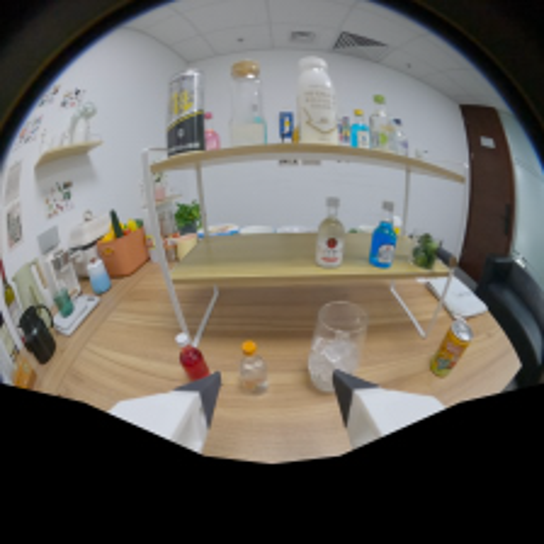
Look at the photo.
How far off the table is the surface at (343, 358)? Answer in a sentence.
The surface at (343, 358) is 9.2 cm above the table.
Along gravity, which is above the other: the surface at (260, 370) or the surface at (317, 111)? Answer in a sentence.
Of the surface at (260, 370) and the surface at (317, 111), the surface at (317, 111) is higher.
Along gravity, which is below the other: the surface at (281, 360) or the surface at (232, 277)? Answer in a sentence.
Of the surface at (281, 360) and the surface at (232, 277), the surface at (281, 360) is lower.
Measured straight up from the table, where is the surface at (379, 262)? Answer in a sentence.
Relative to the table, the height of the surface at (379, 262) is 16.8 cm.
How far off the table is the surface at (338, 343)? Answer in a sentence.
Measured up from the table, the surface at (338, 343) is at 11.7 cm.
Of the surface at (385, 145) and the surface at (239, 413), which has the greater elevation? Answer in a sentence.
Of the surface at (385, 145) and the surface at (239, 413), the surface at (385, 145) is higher.
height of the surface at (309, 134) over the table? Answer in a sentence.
Measured up from the table, the surface at (309, 134) is at 34.2 cm.
